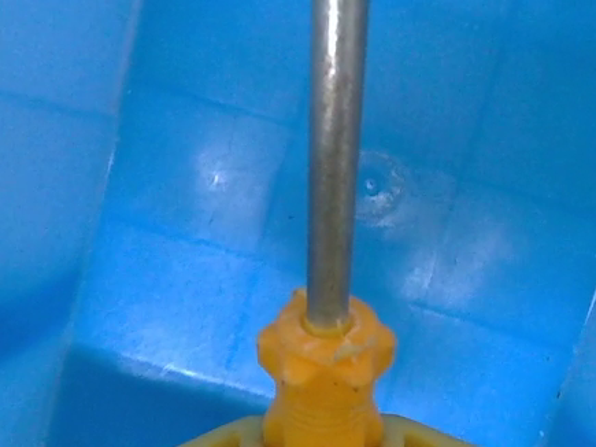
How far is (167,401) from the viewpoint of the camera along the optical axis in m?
0.14

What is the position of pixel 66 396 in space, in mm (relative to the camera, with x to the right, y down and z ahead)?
(-62, 46, 143)

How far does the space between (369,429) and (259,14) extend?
98 millimetres

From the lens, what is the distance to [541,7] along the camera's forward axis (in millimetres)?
125

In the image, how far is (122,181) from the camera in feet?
0.45

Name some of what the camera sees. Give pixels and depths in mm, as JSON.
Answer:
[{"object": "thin screwdriver", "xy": [337, 113], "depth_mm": 58}]

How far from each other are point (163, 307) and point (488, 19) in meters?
0.11

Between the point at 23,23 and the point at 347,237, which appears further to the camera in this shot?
the point at 23,23

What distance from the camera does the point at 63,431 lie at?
144 mm

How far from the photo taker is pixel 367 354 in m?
0.07

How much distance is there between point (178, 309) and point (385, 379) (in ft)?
0.18

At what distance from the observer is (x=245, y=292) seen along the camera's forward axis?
0.14 metres

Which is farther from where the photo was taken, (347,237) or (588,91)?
(588,91)

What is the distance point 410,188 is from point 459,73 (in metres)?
0.03

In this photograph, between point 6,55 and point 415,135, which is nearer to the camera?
point 6,55

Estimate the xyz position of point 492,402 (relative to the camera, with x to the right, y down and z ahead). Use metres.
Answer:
(0.051, 0.046, 0.137)

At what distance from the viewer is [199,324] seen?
0.455 ft

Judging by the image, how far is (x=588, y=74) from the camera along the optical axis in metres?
0.13
